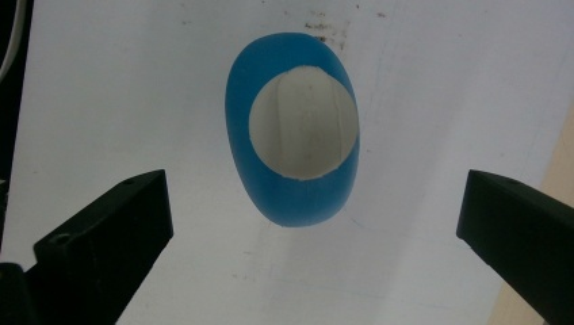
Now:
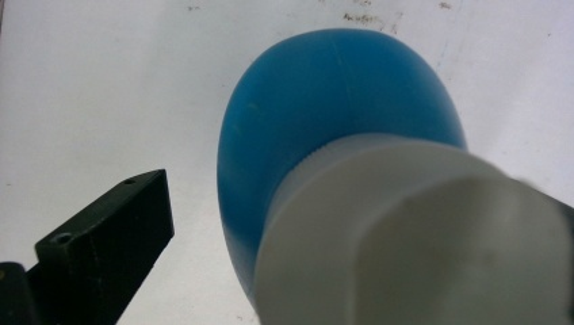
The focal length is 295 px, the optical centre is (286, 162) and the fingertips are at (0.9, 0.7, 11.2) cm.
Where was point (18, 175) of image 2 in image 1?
[42, 163]
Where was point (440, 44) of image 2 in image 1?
[380, 44]
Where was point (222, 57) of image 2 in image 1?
[212, 60]
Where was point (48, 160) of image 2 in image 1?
[68, 150]
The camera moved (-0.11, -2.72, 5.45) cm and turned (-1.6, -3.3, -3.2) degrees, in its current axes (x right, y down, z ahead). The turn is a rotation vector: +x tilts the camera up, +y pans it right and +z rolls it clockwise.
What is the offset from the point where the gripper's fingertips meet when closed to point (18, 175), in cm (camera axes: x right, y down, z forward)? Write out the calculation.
In image 1: (42, 163)
Lens distortion: small
Corrected for the turn = (42, 163) rotated by (1.6, 3.3, 3.2) degrees = (70, 142)
Disparity in x = 70 - 18 = 52 px
Pixels from centre = 70 - 286 = -216 px
Depth = (focal length · move right - pixels from centre · move ahead) / disparity = (295 · (-0.11) - (-216) · 5.45) / 52 = (-32.45 - (-1177.2)) / 52 = 1144.75 / 52 = 22.0 cm
Right of the camera ≈ -20.2 cm
Down from the camera ≈ 1.0 cm
From the fingertips = (right, down, depth) - fingertips = (-20.2, 1.0, 22.0) - (0.9, 0.7, 11.2) = (-21.1, 0.3, 10.8) cm
Between the fingers? no
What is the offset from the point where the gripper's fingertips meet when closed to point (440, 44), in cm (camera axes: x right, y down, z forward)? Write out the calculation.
In image 1: (380, 44)
Lens distortion: small
Corrected for the turn = (380, 44) rotated by (1.6, 3.3, 3.2) degrees = (407, 38)
Disparity in x = 407 - 440 = -33 px
Pixels from centre = 407 - 286 = 121 px
Depth = (focal length · move right - pixels from centre · move ahead) / disparity = (295 · (-0.11) - 121 · 5.45) / (-33) = (-32.45 - 659.45) / (-33) = -691.9 / (-33) = 21.0 cm
Right of the camera ≈ 11.1 cm
Down from the camera ≈ -8.5 cm
From the fingertips = (right, down, depth) - fingertips = (11.1, -8.5, 21.0) - (0.9, 0.7, 11.2) = (10.2, -9.2, 9.8) cm
Between the fingers? no
